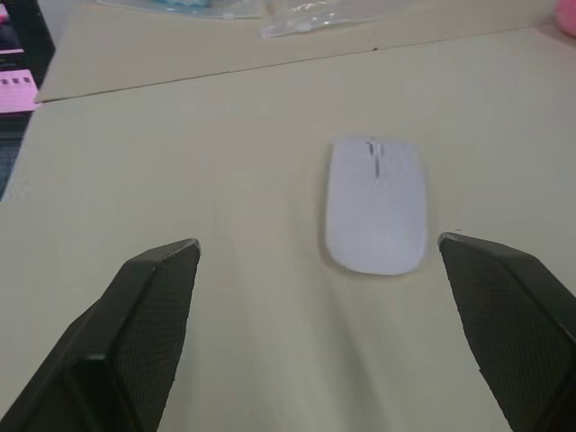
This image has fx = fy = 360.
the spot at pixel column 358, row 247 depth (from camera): 7.4 in
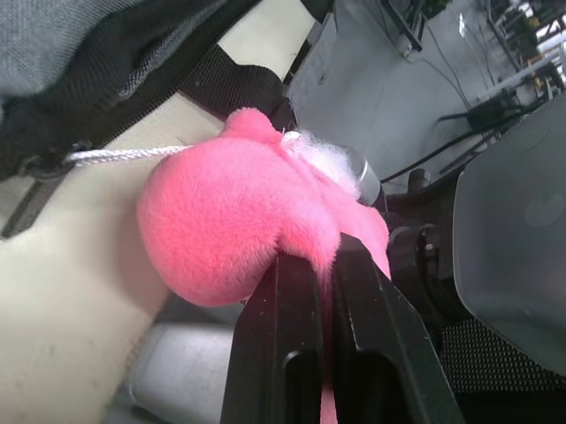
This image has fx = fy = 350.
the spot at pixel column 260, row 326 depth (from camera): 2.4 in
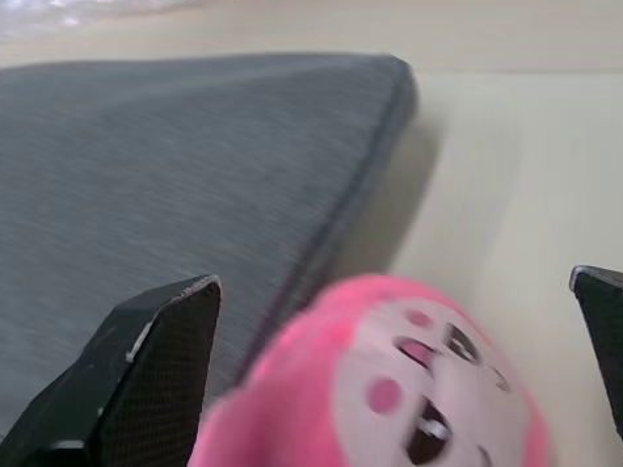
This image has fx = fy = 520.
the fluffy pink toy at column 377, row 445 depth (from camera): 3.6 in
